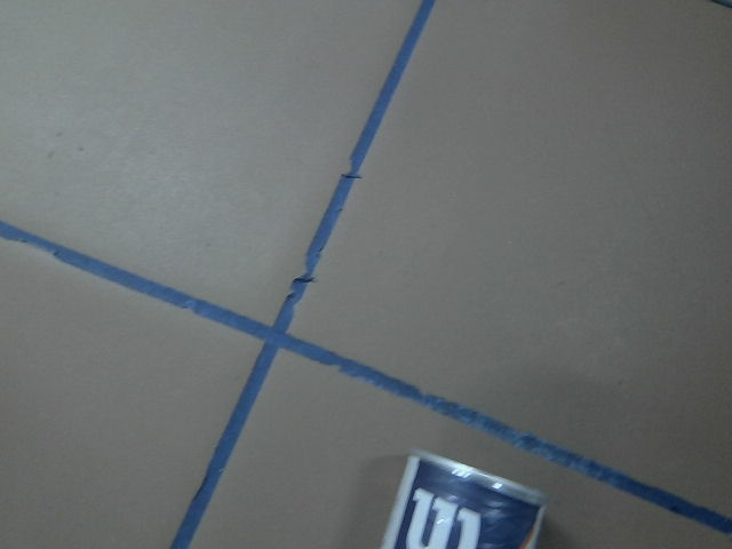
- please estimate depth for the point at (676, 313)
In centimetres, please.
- Roughly 36.1 cm.
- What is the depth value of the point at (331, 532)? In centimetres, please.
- It's about 31.6 cm away.
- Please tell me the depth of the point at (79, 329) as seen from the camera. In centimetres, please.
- Roughly 34.4 cm.
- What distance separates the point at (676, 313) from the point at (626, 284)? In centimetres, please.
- Around 3.8 cm, point to point.
